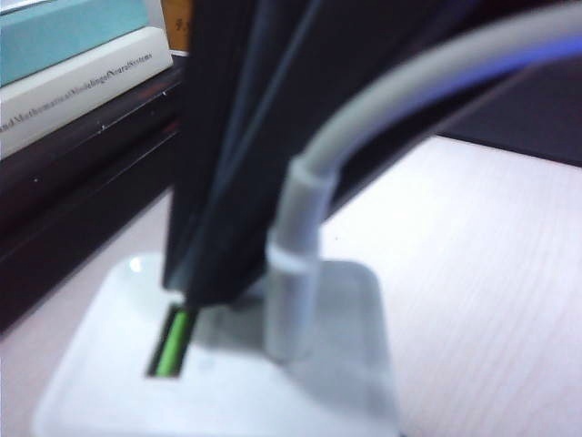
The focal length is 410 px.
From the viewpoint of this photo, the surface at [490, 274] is 8.1 in away.
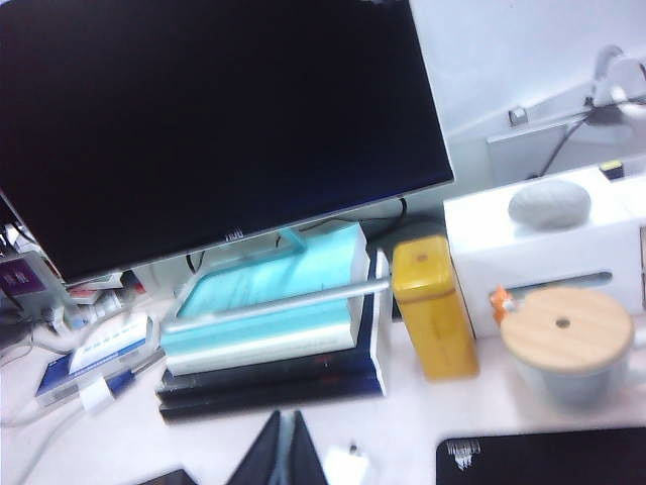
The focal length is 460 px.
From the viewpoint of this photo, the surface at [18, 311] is 40.9 in away.
